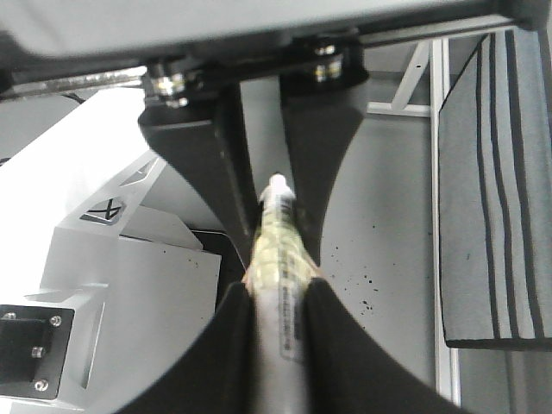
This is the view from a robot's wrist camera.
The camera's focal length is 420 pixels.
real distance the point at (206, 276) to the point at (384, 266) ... 476 mm.
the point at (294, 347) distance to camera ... 89 mm.
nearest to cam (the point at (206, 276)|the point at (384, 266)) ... The point at (206, 276).
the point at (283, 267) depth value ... 112 mm.
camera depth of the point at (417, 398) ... 64 mm.
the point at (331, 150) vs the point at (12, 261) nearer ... The point at (331, 150).
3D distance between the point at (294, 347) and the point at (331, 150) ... 50 mm.
